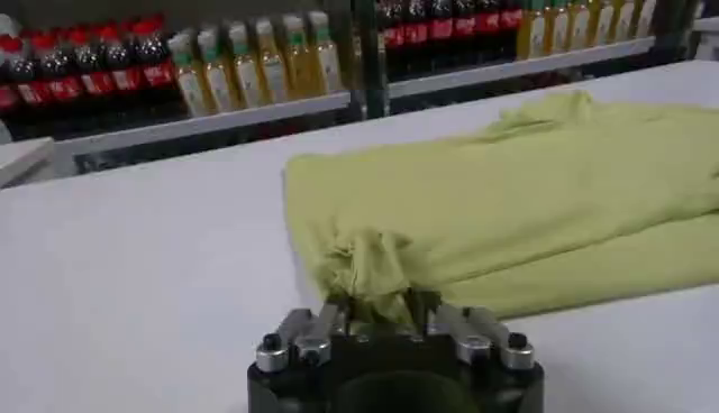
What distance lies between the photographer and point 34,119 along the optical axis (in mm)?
909

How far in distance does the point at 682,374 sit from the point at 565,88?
1.777 feet

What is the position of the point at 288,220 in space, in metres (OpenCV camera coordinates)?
(-0.065, 0.008, 0.332)

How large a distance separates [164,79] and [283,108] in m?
0.300

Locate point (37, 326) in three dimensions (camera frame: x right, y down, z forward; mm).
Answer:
(-223, 79, 254)

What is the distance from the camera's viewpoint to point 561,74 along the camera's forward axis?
1.306 meters

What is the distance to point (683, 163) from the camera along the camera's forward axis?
338 mm

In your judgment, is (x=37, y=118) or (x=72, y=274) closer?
(x=72, y=274)

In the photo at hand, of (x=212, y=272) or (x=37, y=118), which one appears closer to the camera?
(x=212, y=272)

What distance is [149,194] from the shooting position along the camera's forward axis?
420 millimetres

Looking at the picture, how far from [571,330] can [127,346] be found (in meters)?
0.263

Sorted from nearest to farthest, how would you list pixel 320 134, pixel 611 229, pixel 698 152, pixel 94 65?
1. pixel 611 229
2. pixel 698 152
3. pixel 320 134
4. pixel 94 65

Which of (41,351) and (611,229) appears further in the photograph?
(611,229)

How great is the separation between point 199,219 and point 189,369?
0.181 metres

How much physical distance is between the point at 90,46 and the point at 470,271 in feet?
3.428

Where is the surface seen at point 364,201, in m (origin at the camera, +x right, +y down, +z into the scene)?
(0.004, -0.009, 0.345)

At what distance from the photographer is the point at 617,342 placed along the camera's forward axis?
19.3 cm

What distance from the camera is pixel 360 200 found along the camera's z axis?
1.140 feet

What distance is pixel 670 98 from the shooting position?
0.511 meters

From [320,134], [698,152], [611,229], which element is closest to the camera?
[611,229]

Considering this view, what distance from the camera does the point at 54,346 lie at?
23.6 centimetres

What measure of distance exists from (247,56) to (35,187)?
61.6 cm

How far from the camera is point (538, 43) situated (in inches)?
43.39
